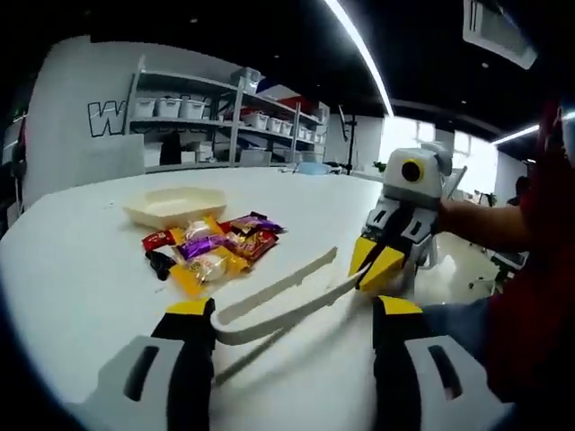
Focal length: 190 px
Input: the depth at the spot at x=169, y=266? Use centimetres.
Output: I'd estimate 16.2 centimetres.
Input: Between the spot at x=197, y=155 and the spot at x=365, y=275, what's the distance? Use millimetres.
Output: It's about 2659 millimetres.
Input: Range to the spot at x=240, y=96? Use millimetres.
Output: That's 2143 millimetres.
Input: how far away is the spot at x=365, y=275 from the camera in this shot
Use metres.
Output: The spot at x=365, y=275 sits about 0.148 metres away.
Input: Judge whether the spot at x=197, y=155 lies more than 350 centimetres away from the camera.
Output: Nope.
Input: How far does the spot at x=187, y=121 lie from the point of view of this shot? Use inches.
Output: Its depth is about 67.5 inches.
